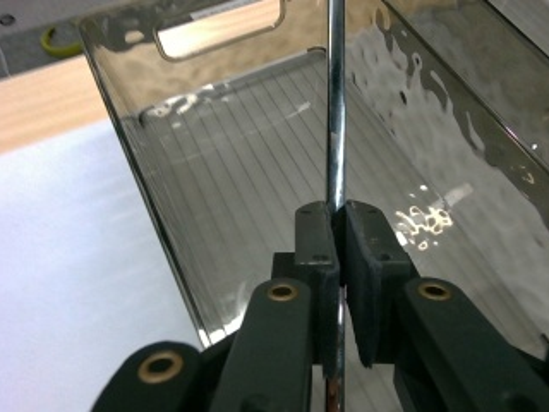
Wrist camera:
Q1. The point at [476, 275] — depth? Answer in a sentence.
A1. The camera's distance to the point at [476, 275] comes out to 20.1cm.

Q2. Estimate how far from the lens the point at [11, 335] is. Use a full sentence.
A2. In this image, the depth of the point at [11, 335] is roughly 20.4cm.

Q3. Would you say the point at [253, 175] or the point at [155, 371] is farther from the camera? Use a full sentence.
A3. Comparing how far the point at [253, 175] and the point at [155, 371] are from the camera, the farther is the point at [253, 175].

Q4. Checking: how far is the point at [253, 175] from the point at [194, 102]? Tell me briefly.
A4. The point at [253, 175] and the point at [194, 102] are 7.5cm apart.

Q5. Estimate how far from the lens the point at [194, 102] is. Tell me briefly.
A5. The point at [194, 102] appears at a camera distance of 26.9cm.

